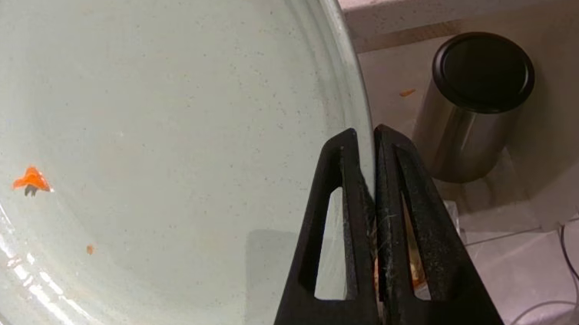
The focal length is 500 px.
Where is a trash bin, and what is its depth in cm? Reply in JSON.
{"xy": [481, 87], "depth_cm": 100.4}
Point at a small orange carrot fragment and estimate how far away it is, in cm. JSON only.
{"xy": [34, 179], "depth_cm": 20.0}
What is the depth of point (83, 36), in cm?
17.4
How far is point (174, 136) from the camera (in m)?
0.174
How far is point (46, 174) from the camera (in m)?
0.199
